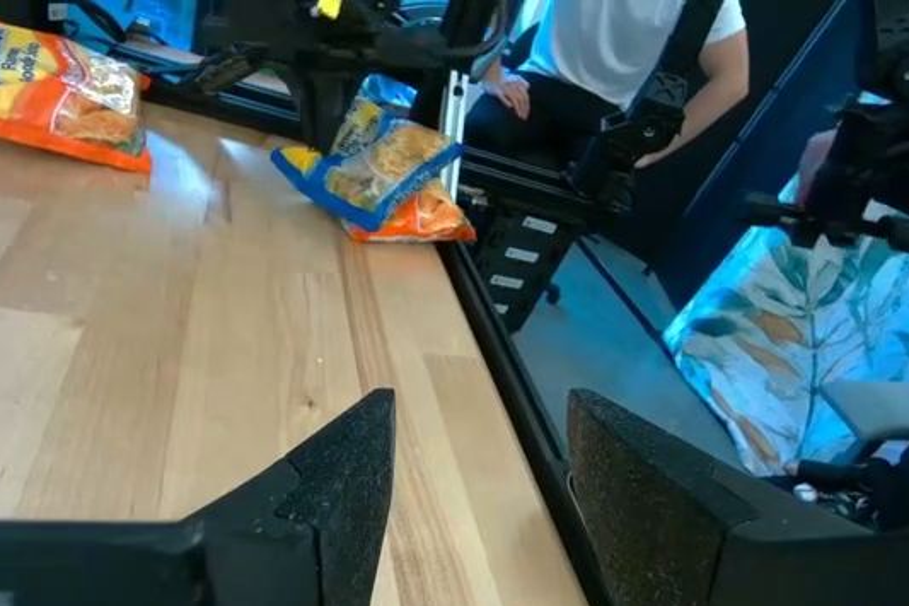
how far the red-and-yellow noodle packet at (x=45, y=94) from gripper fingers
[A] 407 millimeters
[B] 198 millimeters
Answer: A
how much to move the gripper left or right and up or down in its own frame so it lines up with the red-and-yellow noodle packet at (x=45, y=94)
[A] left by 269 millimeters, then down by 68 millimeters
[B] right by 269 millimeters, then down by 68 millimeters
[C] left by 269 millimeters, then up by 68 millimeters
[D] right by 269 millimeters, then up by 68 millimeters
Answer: C
